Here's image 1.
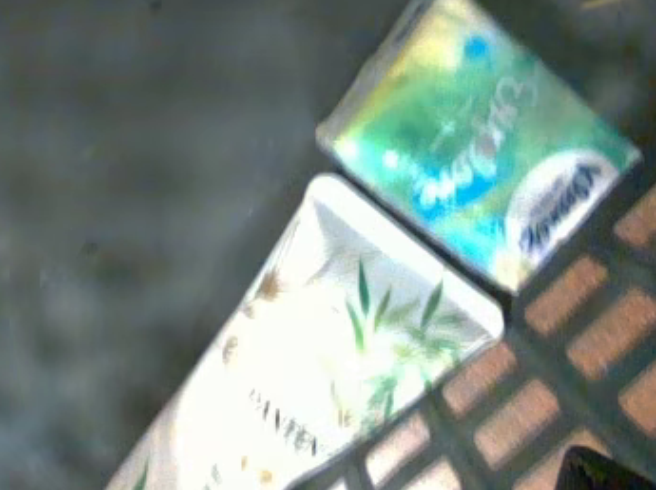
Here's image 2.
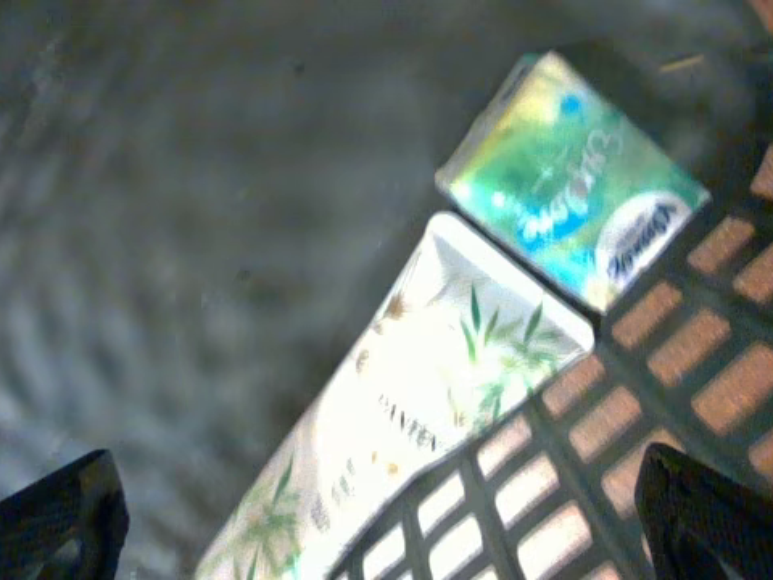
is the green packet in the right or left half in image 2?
Right.

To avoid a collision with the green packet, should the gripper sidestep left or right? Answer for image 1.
Left.

